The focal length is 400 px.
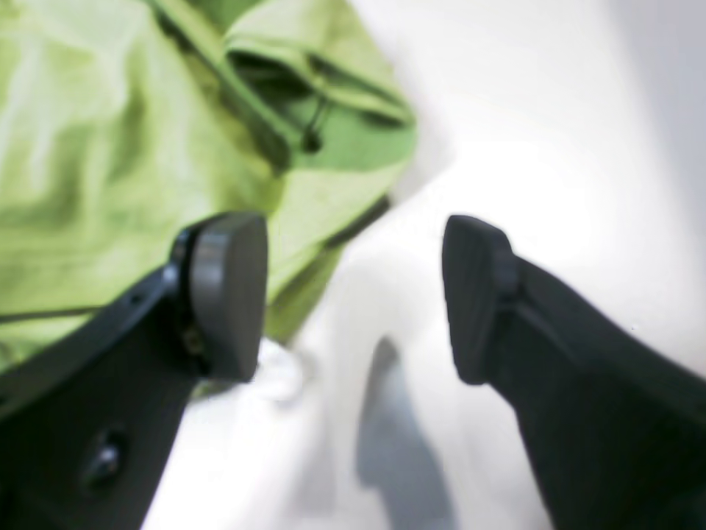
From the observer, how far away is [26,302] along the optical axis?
6.48 inches

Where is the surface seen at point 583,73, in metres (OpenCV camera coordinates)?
(0.109, -0.090, 0.191)

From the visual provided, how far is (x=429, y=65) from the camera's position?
200 millimetres

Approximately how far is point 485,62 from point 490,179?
70mm

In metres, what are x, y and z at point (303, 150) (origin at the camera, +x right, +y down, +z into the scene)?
(-0.022, -0.051, 0.180)

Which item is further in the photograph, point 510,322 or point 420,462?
point 420,462

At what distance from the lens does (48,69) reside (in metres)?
0.199

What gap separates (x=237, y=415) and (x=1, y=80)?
0.676 ft

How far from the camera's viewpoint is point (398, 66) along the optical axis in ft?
0.664

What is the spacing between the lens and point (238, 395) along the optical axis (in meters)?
0.144

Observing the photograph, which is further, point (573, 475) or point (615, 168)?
point (615, 168)

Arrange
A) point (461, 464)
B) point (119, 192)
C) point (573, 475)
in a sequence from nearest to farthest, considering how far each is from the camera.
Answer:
1. point (573, 475)
2. point (461, 464)
3. point (119, 192)

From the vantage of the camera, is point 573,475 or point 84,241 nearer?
point 573,475

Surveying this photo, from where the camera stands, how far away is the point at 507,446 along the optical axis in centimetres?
13.0

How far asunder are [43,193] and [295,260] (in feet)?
0.390

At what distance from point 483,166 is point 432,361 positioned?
0.285 ft

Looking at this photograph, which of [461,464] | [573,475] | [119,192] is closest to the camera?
[573,475]

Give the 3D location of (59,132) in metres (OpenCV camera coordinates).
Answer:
(-0.134, -0.061, 0.182)

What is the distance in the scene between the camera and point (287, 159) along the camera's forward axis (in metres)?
0.183

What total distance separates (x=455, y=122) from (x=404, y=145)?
3.1cm

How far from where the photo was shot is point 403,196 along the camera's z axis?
0.171 m

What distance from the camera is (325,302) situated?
0.507 feet

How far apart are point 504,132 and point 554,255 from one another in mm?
62
